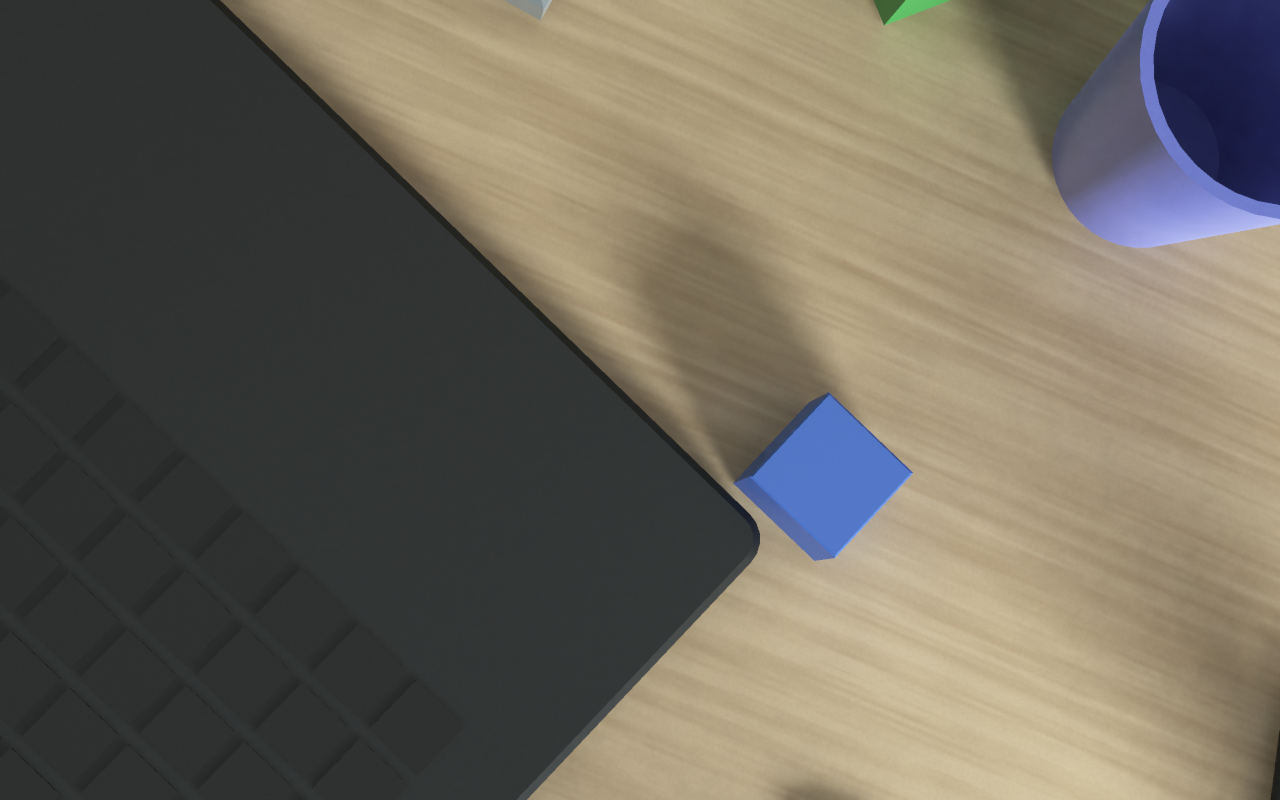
Estimate depth: the block located at (823, 478). Use centimetres. A rough figure will do. Answer: about 58cm
Measure the straight-line distance from the block located at (823, 478) to pixel (915, 566). Use centimetres. A rough figure will do. Answer: about 4cm
Pixel (108, 647) to pixel (1221, 232), how far (centimetres)? A rough figure will do. Answer: about 28cm
Tell me the distance between the camera and pixel (915, 566). Use centimetres. A rough figure will do. Answer: about 61cm
